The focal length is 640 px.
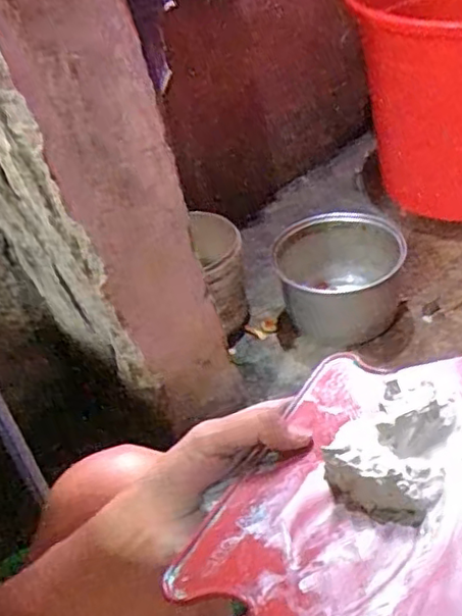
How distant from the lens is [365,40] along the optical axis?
3.989ft

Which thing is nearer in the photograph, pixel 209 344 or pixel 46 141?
pixel 46 141

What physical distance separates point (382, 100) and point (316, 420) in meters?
1.17

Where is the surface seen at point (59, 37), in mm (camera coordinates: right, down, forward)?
(-138, -228, 632)

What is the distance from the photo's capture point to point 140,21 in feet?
3.06

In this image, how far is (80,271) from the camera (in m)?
0.78

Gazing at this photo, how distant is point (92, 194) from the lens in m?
0.72

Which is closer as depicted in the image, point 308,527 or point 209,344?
point 308,527

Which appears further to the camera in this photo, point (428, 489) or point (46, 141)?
point (46, 141)

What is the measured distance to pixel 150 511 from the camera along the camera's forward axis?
0.36 m

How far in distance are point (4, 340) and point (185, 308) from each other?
0.29 metres

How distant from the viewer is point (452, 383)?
334mm

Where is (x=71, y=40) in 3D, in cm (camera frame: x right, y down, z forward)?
(-13.0, -23.0, 64.0)

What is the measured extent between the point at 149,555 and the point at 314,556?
0.425 ft

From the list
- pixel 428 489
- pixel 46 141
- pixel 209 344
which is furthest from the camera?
pixel 209 344

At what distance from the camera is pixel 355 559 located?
265 mm

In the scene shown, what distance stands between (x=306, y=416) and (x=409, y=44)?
103.0 centimetres

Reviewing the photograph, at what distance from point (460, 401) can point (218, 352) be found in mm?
650

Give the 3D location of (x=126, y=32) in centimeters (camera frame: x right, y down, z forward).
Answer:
(-8.8, -25.6, 68.1)

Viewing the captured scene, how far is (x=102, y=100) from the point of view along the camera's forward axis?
695 mm

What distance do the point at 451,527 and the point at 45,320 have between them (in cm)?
82.9

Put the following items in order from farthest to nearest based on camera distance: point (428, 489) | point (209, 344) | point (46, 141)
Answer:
point (209, 344)
point (46, 141)
point (428, 489)

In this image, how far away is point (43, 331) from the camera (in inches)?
39.90
